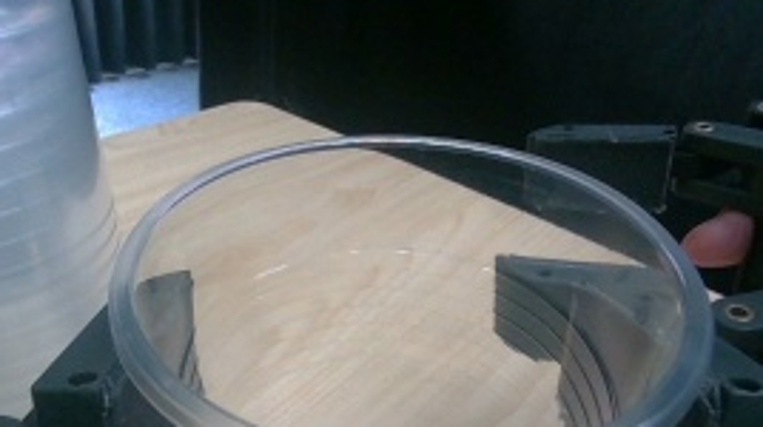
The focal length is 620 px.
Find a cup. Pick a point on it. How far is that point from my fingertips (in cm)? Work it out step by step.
Where the fingertips would meet: at (377, 340), depth ≈ 11.4 cm
Cup: at (451, 345), depth ≈ 15.2 cm
Forward = object depth - fingertip depth = 15.2 - 11.4 = 3.8 cm
Right of the fingertips ≈ 2.1 cm
Down from the fingertips ≈ 0.4 cm
Straight-line distance = √(forward² + right² + down²) = √(3.8² + 2.1² + 0.4²) = 4.4 cm
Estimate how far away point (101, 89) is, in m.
2.225
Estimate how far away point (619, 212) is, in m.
0.092
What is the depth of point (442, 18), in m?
1.228
